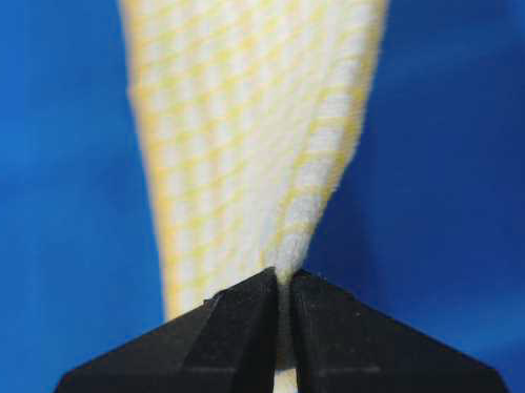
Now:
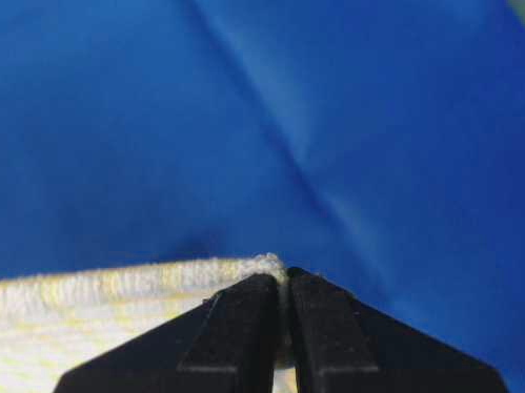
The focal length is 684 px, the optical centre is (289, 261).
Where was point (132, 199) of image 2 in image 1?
out of view
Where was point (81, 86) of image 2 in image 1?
out of view
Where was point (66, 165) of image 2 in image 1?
out of view
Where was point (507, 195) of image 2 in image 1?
out of view
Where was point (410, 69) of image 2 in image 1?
out of view
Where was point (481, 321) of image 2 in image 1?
out of view
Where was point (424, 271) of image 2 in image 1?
out of view
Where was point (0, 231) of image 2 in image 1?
out of view
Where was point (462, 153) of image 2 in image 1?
out of view
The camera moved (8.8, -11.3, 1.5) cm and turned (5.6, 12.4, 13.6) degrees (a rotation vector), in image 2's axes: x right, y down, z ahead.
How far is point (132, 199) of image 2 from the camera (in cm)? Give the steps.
In image 1: out of view, so can't triangulate
Depth ~ 31.1 cm
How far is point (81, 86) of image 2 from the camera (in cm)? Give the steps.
In image 1: out of view, so can't triangulate
Depth ~ 33.1 cm
